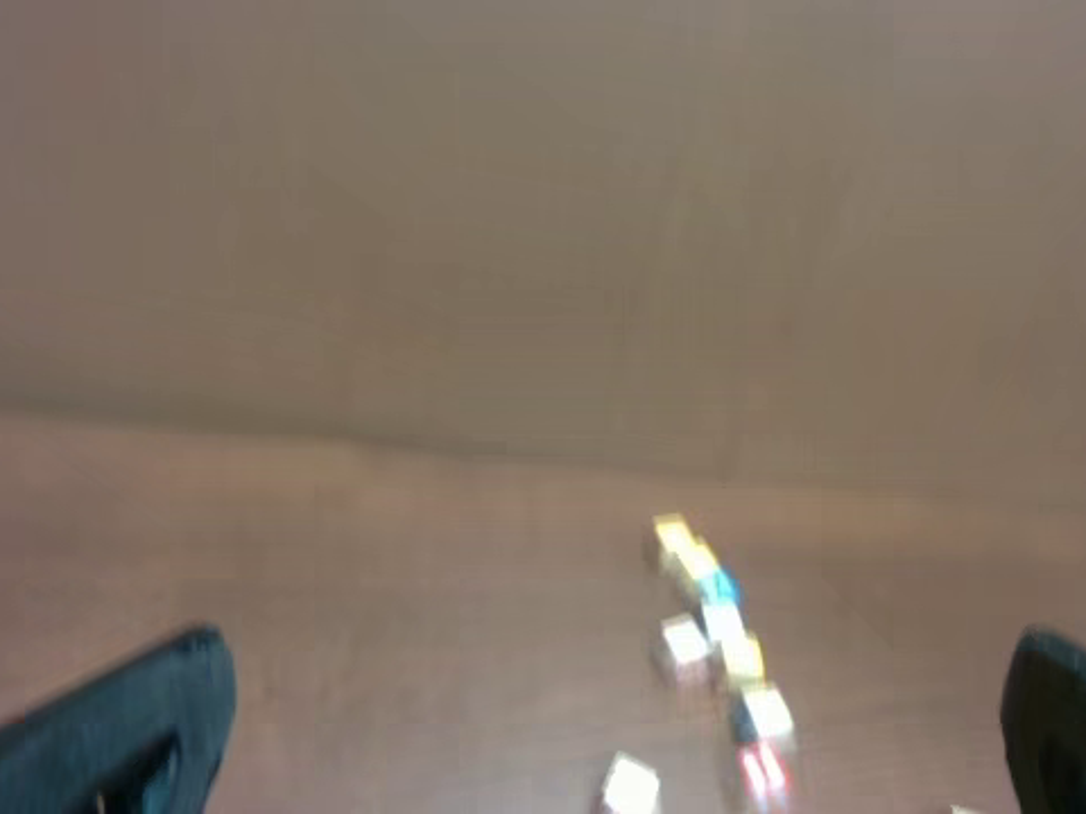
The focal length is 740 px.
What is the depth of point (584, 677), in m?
0.553
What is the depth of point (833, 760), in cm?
54.2
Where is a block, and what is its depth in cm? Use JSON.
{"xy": [682, 645], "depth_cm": 55.8}
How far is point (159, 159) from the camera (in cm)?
53.9
